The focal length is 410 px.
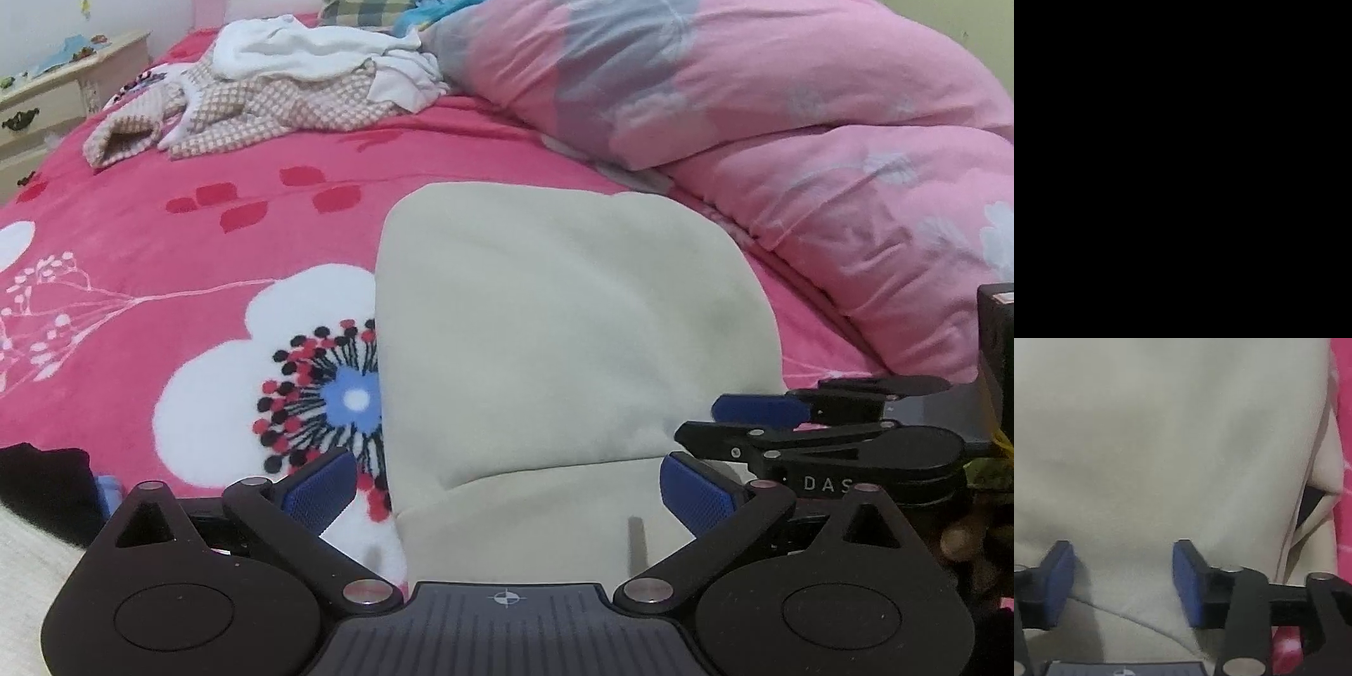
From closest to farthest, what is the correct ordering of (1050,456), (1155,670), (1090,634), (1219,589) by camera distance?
(1155,670) → (1219,589) → (1090,634) → (1050,456)

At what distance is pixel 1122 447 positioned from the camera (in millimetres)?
158

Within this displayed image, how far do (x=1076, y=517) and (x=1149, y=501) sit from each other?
0.027 metres

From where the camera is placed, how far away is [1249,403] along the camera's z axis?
0.151m

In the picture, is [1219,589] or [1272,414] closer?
[1219,589]

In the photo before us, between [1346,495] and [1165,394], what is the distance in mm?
105

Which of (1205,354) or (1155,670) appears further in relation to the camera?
(1205,354)

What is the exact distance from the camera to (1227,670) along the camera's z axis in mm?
61

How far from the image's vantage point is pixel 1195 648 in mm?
124

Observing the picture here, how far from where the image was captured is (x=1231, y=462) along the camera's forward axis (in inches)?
5.75

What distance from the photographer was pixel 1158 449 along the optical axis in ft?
0.520

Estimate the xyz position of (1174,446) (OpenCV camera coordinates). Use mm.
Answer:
(-3, -23, 158)

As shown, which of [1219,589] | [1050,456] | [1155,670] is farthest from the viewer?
[1050,456]

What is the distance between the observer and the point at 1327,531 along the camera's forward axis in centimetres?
14.4

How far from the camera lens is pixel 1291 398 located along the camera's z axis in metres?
0.143

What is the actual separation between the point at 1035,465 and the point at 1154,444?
1.84 inches

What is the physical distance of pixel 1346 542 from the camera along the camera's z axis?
0.183 meters

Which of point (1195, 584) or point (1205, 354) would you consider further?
point (1205, 354)

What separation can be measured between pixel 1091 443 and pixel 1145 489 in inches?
1.10

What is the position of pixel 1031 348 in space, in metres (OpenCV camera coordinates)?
(-0.074, -0.077, 0.183)

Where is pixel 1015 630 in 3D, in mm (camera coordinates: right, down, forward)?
(-29, 23, 67)

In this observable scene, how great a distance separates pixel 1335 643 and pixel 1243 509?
0.243 feet
